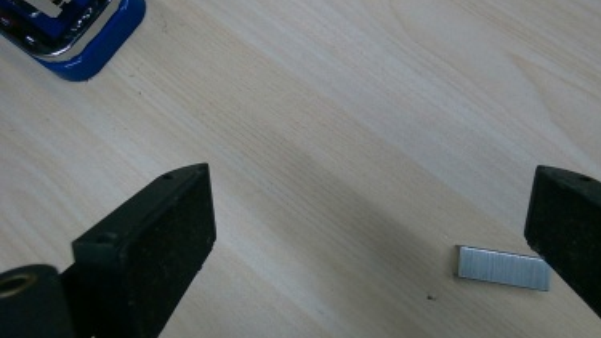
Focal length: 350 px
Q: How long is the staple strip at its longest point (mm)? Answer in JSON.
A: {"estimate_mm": 37}
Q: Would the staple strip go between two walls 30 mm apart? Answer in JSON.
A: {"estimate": true}
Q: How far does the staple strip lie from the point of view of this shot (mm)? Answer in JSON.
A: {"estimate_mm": 137}
